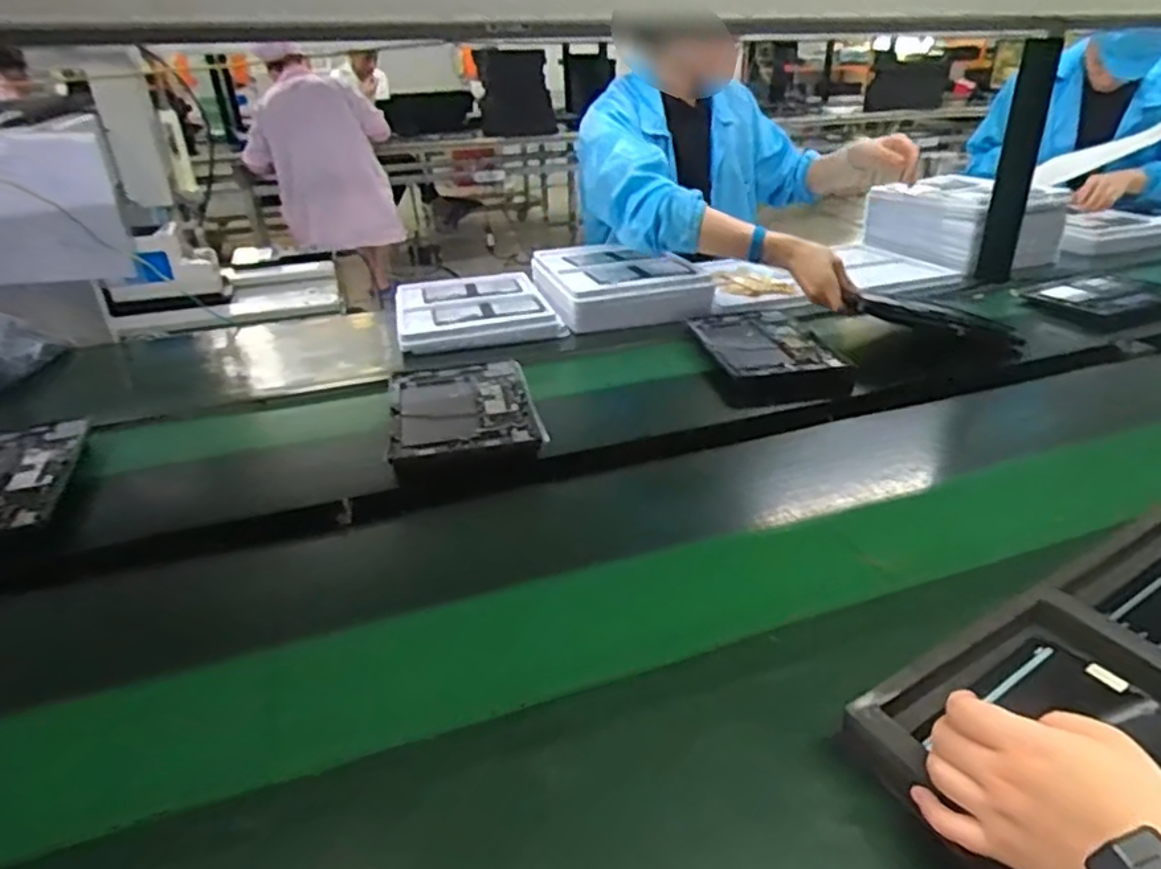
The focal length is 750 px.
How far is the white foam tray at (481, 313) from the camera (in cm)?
125.0
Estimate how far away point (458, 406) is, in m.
0.898
